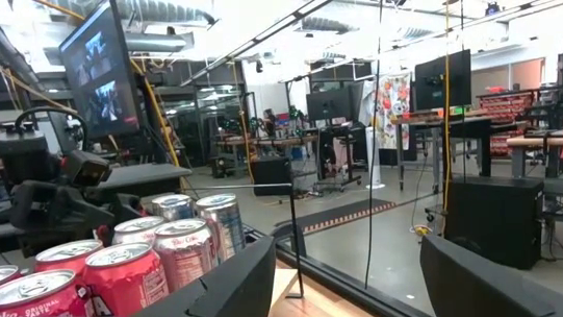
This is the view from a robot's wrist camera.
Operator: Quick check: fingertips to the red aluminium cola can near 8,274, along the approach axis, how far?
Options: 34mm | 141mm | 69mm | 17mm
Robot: 141mm
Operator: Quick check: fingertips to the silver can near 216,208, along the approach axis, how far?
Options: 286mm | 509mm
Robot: 286mm
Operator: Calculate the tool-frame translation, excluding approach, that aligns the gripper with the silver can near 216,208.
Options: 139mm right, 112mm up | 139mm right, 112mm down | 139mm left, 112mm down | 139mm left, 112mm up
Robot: 139mm left, 112mm down
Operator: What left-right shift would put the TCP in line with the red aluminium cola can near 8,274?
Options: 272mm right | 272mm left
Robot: 272mm left
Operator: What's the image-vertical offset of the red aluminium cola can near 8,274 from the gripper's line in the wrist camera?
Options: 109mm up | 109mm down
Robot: 109mm down
